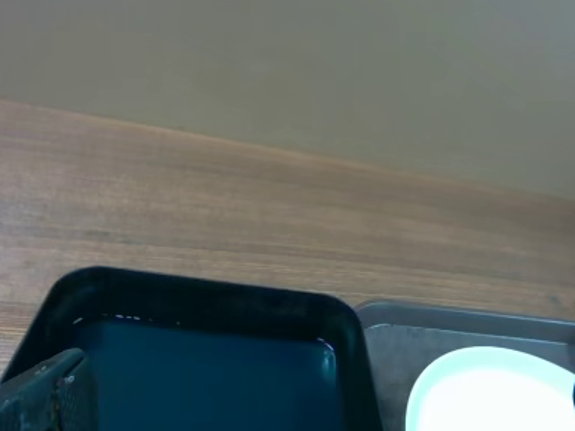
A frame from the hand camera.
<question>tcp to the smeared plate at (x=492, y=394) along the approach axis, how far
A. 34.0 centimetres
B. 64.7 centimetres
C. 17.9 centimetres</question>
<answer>C</answer>
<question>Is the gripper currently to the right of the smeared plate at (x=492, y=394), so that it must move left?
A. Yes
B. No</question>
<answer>B</answer>
